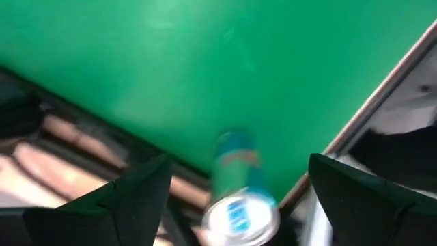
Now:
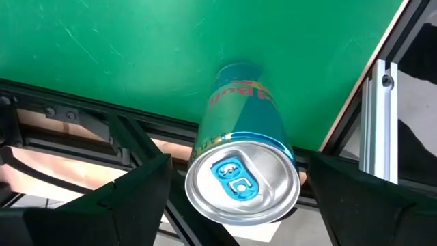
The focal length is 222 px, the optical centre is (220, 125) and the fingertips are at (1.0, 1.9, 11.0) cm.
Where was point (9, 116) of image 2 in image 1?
[38, 120]
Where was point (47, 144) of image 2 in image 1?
[55, 149]
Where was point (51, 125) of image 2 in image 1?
[64, 135]
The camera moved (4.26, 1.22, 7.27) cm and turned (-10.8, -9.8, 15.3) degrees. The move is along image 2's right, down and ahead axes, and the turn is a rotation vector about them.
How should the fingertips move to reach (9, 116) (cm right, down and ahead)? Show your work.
Same point in image 1: (38, 120)
Lens distortion: small
Without the rotation = (38, 120) rotated by (10.8, 9.8, -15.3) degrees = (93, 120)
Shift in x = 93 - 9 = 84 px
Pixels from centre = 93 - 220 = -127 px
Depth = (focal length * move right - pixels from centre * move ahead) / shift = (222 * 4.26 - (-127) * 7.27) / 84 = (945.72 - (-923.29)) / 84 = 1869.01 / 84 = 22.3 cm
Right of the camera: about -21.5 cm
Down from the camera: about -0.9 cm
From the fingertips = (right, down, depth) - fingertips = (-21.5, -0.9, 22.3) - (1.0, 1.9, 11.0) = (-22.5, -2.8, 11.3) cm
Between the fingers? no
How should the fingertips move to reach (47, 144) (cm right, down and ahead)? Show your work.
Same point in image 1: (55, 149)
Lens distortion: small
Without the rotation = (55, 149) rotated by (10.8, 9.8, -15.3) degrees = (115, 140)
Shift in x = 115 - 47 = 68 px
Pixels from centre = 115 - 220 = -105 px
Depth = (focal length * move right - pixels from centre * move ahead) / shift = (222 * 4.26 - (-105) * 7.27) / 68 = (945.72 - (-763.35)) / 68 = 1709.07 / 68 = 25.1 cm
Right of the camera: about -19.9 cm
Down from the camera: about 2.2 cm
From the fingertips = (right, down, depth) - fingertips = (-19.9, 2.2, 25.1) - (1.0, 1.9, 11.0) = (-20.9, 0.3, 14.1) cm
Between the fingers? no
